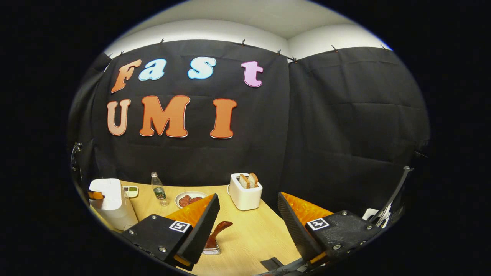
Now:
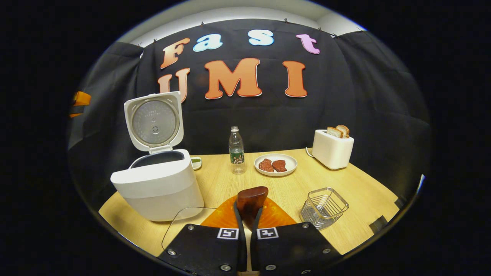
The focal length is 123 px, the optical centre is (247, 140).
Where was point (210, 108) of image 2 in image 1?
[144, 144]
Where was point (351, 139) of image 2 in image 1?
[259, 188]
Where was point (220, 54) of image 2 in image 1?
[158, 87]
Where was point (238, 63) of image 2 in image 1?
[170, 100]
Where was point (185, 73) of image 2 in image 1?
[126, 105]
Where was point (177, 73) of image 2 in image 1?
[121, 103]
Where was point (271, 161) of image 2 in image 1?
[190, 198]
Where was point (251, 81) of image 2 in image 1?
[179, 122]
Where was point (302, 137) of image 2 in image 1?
[225, 175]
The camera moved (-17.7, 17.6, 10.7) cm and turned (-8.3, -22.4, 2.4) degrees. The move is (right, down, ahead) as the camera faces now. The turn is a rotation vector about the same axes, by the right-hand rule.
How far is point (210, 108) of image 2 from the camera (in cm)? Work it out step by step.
Same point in image 1: (144, 144)
Lens distortion: too large to triangulate
Estimated depth ≈ 74.4 cm
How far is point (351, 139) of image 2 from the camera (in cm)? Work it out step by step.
Same point in image 1: (259, 188)
Lens distortion: too large to triangulate
Estimated depth ≈ 38.8 cm
